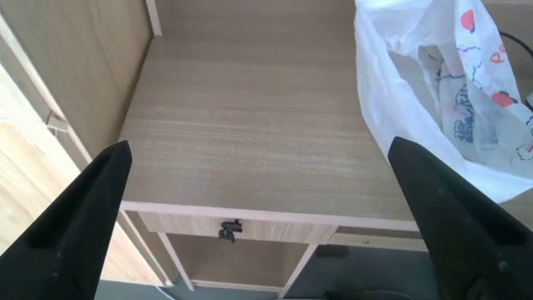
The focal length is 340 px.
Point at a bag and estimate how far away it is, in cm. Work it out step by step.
Pixel: (450, 89)
Edges: (368, 130), (509, 60)
Apparent span = √((509 − 368)² + (130 − 60)²) = 157 px
True span ≈ 22.5 cm
Distance = focal length × true span ÷ apparent span = 340 × 22.5 ÷ 157 = 48.7 cm
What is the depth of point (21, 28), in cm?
28.2
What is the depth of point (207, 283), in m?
0.98
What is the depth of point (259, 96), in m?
0.52
